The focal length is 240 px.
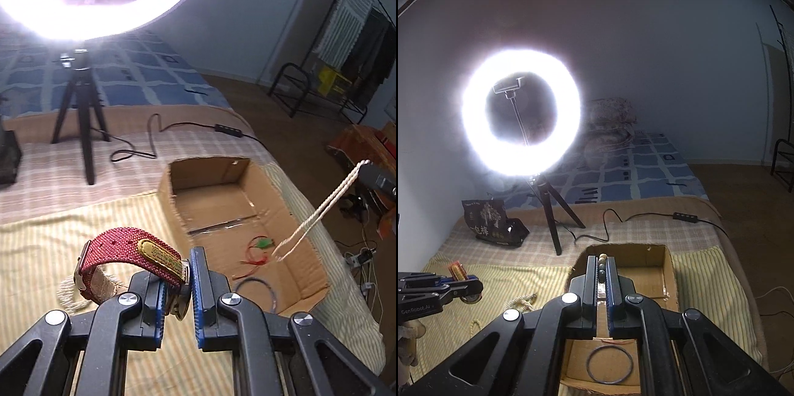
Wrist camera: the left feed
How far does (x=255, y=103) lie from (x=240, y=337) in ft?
6.011

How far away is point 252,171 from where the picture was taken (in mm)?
407

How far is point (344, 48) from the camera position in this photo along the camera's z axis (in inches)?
57.36

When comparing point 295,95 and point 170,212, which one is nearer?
point 170,212

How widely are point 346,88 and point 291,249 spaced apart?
91.07 inches

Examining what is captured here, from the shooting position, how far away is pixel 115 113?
47.3cm

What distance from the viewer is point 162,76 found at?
723 mm

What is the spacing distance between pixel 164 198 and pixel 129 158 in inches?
5.13

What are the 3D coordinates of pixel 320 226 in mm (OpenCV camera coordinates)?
(260, 61, 451)

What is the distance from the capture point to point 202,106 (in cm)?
62.0

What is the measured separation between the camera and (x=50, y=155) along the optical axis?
13.68 inches

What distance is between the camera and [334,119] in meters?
2.282

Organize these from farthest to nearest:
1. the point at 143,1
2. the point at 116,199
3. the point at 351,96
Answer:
the point at 351,96
the point at 116,199
the point at 143,1

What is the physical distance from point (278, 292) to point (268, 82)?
2.215 meters

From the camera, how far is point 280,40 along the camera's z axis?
5.540 feet

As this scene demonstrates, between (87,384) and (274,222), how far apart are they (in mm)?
369

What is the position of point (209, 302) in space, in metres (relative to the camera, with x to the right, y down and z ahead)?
(0.004, 0.036, 0.076)

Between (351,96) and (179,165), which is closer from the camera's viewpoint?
(179,165)

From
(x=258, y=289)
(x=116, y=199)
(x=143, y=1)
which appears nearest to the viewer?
(x=143, y=1)

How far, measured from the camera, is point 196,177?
379 millimetres

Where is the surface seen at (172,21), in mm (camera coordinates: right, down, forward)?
(-150, -1205, 1290)

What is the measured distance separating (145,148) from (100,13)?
0.265 m

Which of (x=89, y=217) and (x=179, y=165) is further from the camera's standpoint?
(x=179, y=165)
